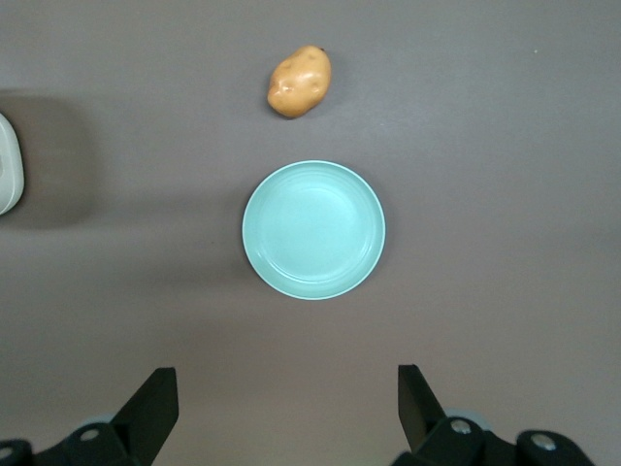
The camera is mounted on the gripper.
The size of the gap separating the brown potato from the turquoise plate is 2.3 inches.
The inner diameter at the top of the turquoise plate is 7.1 inches.
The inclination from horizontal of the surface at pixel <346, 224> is 2°.
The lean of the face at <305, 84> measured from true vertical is 79°.
